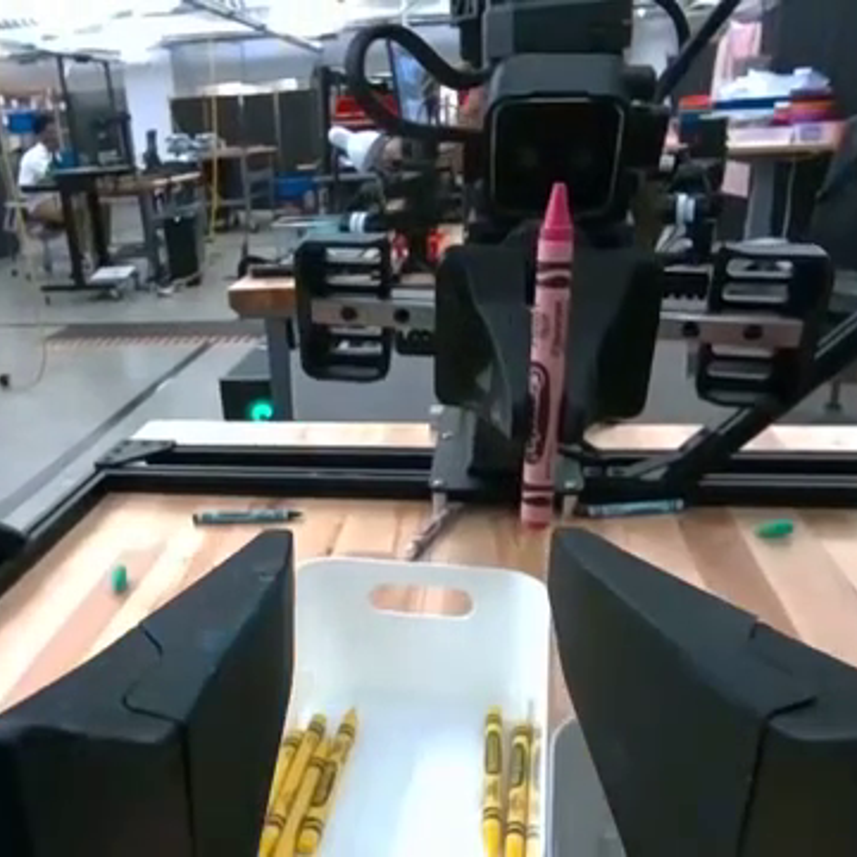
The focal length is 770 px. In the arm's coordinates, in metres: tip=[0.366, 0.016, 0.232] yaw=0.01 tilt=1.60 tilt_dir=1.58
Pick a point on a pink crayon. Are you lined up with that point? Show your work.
Pink crayon: pixel (553, 265)
Where the gripper would land, going straight down: below the image
Error right in the image ≈ 0.042 m
Error up in the image ≈ 0.110 m
Image right, in the arm's axes = (cos(yaw), sin(yaw)) = (cos(0.01), sin(0.01)) = (1.000, 0.010)
Image up, in the arm's axes = (-sin(yaw), cos(yaw)) = (-0.010, 1.000)
Move = error right * image right + error up * image up = 0.042 * (1.000, 0.010) + 0.110 * (-0.010, 1.000) = (0.041, 0.110) m
Goal = tip + move = (0.366, 0.016) + (0.041, 0.110) = (0.407, 0.126) m
Distance to move = sqrt(0.041^2 + 0.110^2) = 0.117 m
Lined up (within 0.02 m)? 0.117 >= 0.02, so no
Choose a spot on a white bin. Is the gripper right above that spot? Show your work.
White bin: pixel (420, 667)
Where the gripper would land, going straight down: below the image
Error right in the image ≈ 0.013 m
Error up in the image ≈ 0.279 m
Image right, in the arm's axes = (cos(yaw), sin(yaw)) = (cos(0.01), sin(0.01)) = (1.000, 0.010)
Image up, in the arm's axes = (-sin(yaw), cos(yaw)) = (-0.010, 1.000)
Move = error right * image right + error up * image up = 0.013 * (1.000, 0.010) + 0.279 * (-0.010, 1.000) = (0.010, 0.279) m
Goal = tip + move = (0.366, 0.016) + (0.010, 0.279) = (0.376, 0.295) m
Distance to move = sqrt(0.010^2 + 0.279^2) = 0.279 m
Lined up (within 0.02 m)? 0.279 >= 0.02, so no
